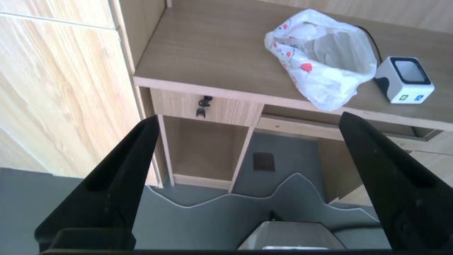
Prompt: How long is the keyed drawer located at (233,112), measured along its longest visible side, in centimetres? Format: JSON
Response: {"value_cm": 28.8}

Prompt: Distance between the bag located at (320,46) and the keyed drawer located at (233,112) please
Measure in centimetres. Format: JSON
Response: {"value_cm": 33.3}

Prompt: what depth is the keyed drawer located at (233,112) at
Measure in centimetres. Format: JSON
Response: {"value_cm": 61.7}

